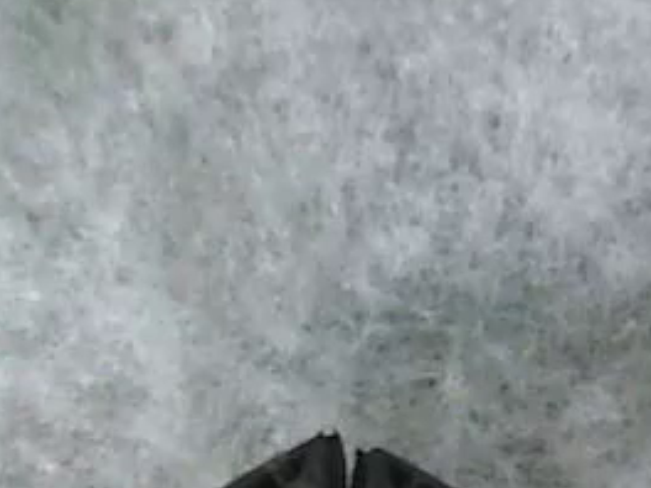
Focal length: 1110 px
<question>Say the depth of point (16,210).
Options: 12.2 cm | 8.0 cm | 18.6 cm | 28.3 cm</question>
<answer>12.2 cm</answer>
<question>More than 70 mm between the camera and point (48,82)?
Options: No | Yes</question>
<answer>Yes</answer>
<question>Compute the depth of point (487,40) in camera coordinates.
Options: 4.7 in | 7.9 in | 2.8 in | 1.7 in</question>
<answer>4.7 in</answer>
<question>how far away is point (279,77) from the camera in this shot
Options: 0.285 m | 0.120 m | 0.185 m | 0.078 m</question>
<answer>0.120 m</answer>
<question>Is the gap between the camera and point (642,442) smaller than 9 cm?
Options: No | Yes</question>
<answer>No</answer>
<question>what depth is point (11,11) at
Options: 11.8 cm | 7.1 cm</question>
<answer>11.8 cm</answer>
